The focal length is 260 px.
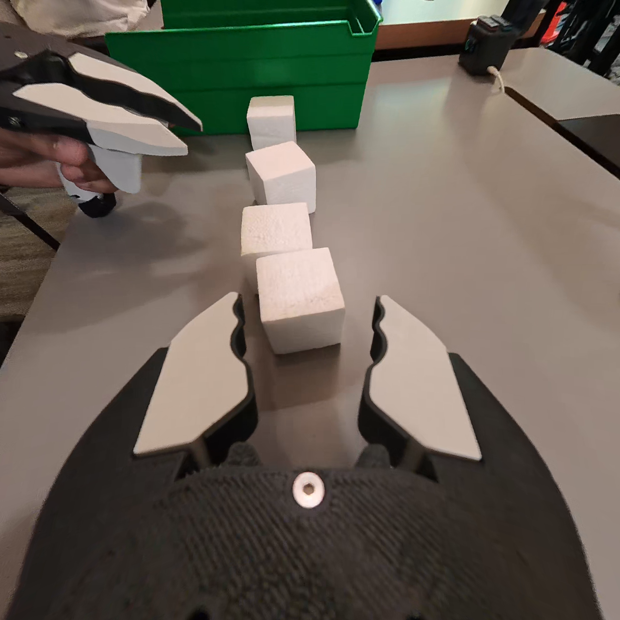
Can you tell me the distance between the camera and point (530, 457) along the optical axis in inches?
2.38

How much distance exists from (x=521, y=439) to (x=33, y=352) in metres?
0.285

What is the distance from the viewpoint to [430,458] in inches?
2.39

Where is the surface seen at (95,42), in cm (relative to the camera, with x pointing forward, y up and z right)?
(60.1, 61.9, -49.5)

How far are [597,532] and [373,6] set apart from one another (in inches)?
18.87

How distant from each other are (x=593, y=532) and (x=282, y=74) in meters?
0.448

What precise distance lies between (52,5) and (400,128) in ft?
3.042

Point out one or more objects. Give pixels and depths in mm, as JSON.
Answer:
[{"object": "green bin", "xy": [242, 67], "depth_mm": 287}, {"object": "grey table", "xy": [452, 201], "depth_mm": 270}]

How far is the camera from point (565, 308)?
20.0 centimetres

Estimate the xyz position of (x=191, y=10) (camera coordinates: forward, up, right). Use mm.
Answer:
(381, 438, -174)

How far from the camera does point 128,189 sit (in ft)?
0.689

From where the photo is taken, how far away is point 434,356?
0.090 metres

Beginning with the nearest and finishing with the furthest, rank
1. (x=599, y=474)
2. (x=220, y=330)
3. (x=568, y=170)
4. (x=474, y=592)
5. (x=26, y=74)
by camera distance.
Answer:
1. (x=474, y=592)
2. (x=220, y=330)
3. (x=599, y=474)
4. (x=26, y=74)
5. (x=568, y=170)

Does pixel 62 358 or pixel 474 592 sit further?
pixel 62 358

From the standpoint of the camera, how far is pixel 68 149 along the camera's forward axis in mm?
177

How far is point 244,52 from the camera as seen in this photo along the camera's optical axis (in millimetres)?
276

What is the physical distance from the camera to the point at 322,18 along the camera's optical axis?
0.392 metres

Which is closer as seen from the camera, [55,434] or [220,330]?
[220,330]
